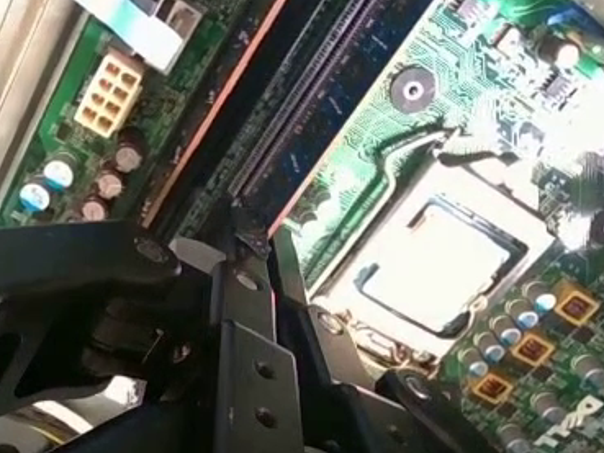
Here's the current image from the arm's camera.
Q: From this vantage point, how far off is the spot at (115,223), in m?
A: 0.113 metres.
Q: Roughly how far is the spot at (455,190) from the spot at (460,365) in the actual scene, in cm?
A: 6.2 centimetres.
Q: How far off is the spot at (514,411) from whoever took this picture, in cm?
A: 23.0 centimetres.
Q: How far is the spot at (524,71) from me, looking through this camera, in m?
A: 0.178 metres.
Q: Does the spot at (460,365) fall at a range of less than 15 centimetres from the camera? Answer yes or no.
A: No.
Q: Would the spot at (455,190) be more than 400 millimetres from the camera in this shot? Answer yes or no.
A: No.
